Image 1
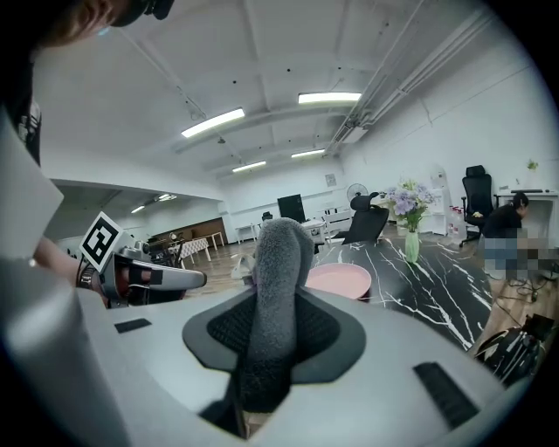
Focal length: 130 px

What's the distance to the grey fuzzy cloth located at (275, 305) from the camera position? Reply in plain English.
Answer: Approximately 8 cm.
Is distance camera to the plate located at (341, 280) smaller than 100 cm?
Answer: Yes
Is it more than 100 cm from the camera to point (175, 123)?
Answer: Yes
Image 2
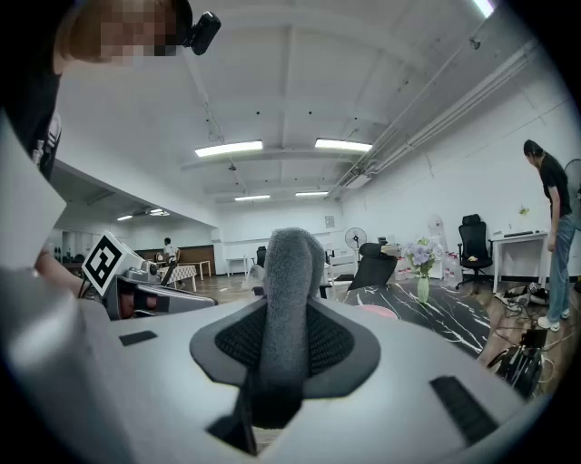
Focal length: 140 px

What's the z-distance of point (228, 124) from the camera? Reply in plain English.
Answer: The depth is 236 cm.
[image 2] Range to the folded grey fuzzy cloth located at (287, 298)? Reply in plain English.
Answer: 9 cm.
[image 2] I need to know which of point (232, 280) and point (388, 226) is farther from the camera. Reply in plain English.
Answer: Point (232, 280) is further.
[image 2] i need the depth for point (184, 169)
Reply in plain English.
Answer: 301 cm or so.
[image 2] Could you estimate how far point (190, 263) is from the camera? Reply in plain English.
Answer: Looks like 509 cm.
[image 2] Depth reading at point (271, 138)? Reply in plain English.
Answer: About 297 cm from the camera.
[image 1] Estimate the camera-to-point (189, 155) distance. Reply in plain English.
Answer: It's roughly 355 cm from the lens.
